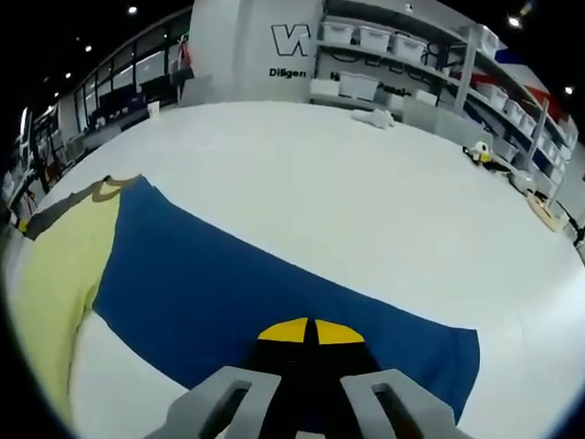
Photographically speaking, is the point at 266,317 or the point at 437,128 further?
the point at 437,128

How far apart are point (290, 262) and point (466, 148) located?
900mm

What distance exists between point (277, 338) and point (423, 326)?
0.111m

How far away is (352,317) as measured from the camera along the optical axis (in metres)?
0.121

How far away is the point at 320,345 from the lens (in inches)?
3.04

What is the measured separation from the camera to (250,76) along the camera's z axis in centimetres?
203.8

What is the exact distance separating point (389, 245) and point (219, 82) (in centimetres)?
264.7

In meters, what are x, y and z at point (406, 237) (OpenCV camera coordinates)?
(0.120, 0.018, 0.188)

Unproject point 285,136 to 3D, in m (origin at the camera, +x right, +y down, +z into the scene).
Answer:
(-0.016, -0.177, 0.402)

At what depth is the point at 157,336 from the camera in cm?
10.0

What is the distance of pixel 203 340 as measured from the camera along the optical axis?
0.104m

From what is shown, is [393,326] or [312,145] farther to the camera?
[312,145]

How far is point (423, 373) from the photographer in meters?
0.084

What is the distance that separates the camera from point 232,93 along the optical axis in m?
2.077

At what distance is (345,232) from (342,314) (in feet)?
0.283

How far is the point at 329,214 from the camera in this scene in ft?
0.686

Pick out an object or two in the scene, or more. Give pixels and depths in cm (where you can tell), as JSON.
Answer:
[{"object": "wide white bench", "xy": [371, 201], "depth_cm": 23.3}, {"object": "pale yellow garment", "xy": [59, 276]}, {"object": "blue panel", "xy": [248, 295], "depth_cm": 13.3}]

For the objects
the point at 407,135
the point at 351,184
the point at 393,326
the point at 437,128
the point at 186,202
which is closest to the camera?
the point at 393,326
